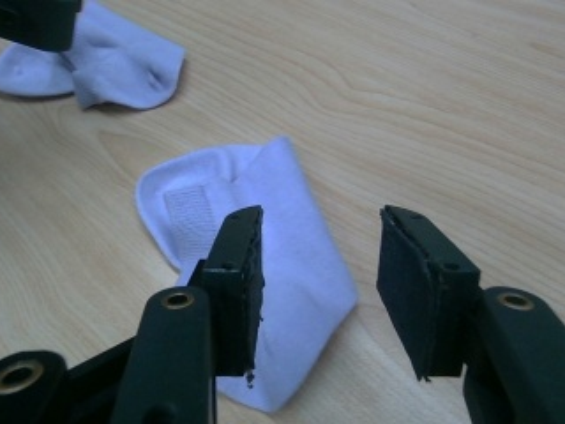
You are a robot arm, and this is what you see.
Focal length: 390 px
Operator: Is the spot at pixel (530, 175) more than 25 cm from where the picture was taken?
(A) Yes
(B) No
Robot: B
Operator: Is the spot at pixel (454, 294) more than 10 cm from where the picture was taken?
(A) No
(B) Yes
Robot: A
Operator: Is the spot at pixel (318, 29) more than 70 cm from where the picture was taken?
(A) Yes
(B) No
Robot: B
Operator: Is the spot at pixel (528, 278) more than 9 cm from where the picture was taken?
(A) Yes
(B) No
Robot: A
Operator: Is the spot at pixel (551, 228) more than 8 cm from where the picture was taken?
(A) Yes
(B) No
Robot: A
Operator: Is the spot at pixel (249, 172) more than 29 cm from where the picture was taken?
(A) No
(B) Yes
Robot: A
